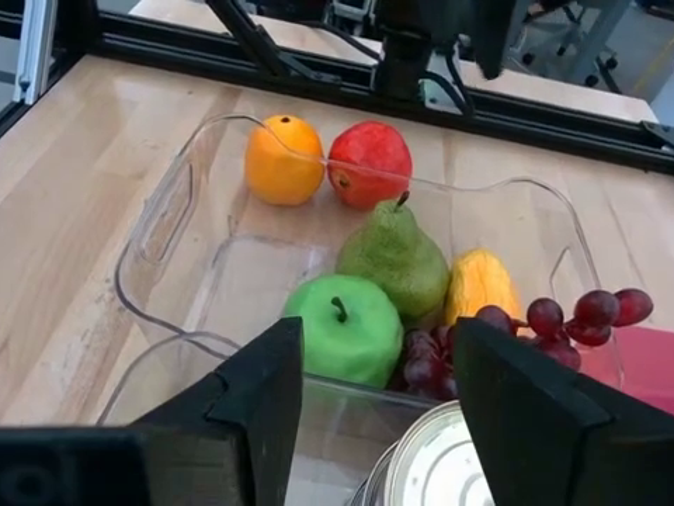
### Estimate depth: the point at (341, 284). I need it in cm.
27.2

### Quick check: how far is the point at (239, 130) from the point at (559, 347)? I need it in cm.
36.3

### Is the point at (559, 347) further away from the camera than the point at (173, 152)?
no

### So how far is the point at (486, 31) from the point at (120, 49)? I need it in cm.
40.5

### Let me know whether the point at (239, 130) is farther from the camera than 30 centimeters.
yes

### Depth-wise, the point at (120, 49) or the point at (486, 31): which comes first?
point at (486, 31)

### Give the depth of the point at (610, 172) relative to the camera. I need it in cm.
52.9

